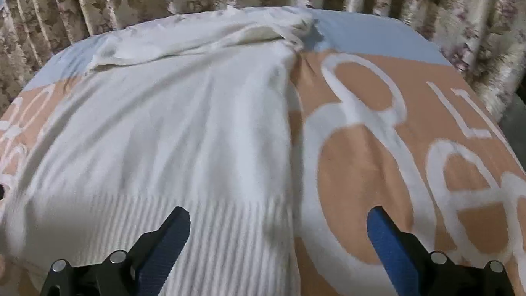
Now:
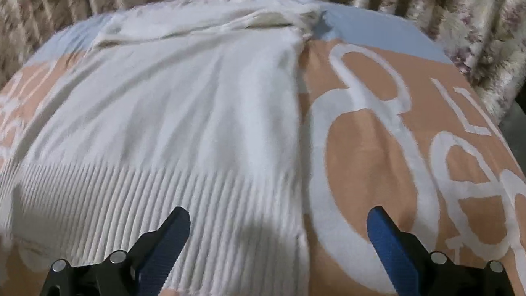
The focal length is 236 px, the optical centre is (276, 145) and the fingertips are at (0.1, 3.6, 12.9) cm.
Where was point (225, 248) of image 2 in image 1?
[220, 273]
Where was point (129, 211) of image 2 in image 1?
[129, 239]
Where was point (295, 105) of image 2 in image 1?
[286, 125]
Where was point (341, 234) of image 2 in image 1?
[333, 255]
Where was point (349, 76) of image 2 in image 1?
[341, 89]
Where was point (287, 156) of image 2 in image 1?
[277, 180]
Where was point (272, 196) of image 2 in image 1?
[264, 222]
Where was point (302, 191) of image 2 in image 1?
[294, 216]
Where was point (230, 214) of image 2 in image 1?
[224, 241]
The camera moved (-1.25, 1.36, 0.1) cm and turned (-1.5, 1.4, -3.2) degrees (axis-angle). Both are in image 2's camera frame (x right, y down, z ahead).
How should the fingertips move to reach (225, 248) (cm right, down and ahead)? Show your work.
Same point in image 1: (220, 273)
Lens distortion: too large to triangulate
Depth ≈ 13.2 cm
Right of the camera ≈ -3.1 cm
Down from the camera ≈ 6.3 cm
Offset = (right, down, depth) - fingertips = (-3.1, 6.3, 13.2) - (0.1, 3.6, 12.9) = (-3.2, 2.7, 0.3) cm
Between the fingers? no
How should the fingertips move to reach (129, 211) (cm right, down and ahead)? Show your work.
Same point in image 1: (129, 239)
Lens distortion: too large to triangulate
Depth ≈ 14.0 cm
Right of the camera ≈ -10.5 cm
Down from the camera ≈ 4.7 cm
Offset = (right, down, depth) - fingertips = (-10.5, 4.7, 14.0) - (0.1, 3.6, 12.9) = (-10.6, 1.1, 1.1) cm
Between the fingers? no
